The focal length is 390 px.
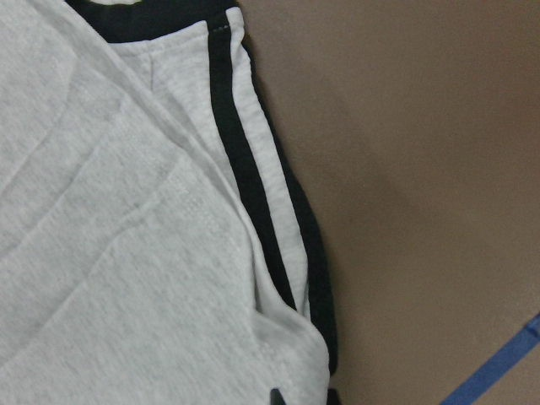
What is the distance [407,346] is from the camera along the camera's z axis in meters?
0.187

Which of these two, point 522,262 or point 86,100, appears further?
point 86,100

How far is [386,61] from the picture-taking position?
18.9 centimetres

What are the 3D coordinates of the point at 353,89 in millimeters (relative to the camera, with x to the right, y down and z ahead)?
(41, -55, 191)

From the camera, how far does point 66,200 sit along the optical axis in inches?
7.96

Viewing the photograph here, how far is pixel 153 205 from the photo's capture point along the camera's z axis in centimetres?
19.7

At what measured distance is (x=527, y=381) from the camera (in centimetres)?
18.2

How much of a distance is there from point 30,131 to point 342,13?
0.562 feet

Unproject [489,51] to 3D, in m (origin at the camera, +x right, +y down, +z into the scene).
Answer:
(0.103, -0.071, 0.183)

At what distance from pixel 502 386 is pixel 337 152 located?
0.136 m

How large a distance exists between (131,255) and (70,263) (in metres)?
0.033

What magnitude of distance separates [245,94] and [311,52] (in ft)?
0.126

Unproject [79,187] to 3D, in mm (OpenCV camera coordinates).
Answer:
(-99, -7, 201)

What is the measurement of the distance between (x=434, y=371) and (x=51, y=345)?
0.193 meters

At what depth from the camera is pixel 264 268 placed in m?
0.188

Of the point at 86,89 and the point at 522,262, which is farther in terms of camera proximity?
the point at 86,89

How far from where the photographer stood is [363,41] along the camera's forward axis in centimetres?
19.0

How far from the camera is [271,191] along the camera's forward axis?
0.636 ft

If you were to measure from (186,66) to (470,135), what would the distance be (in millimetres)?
144

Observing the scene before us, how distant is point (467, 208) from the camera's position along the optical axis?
0.185 m
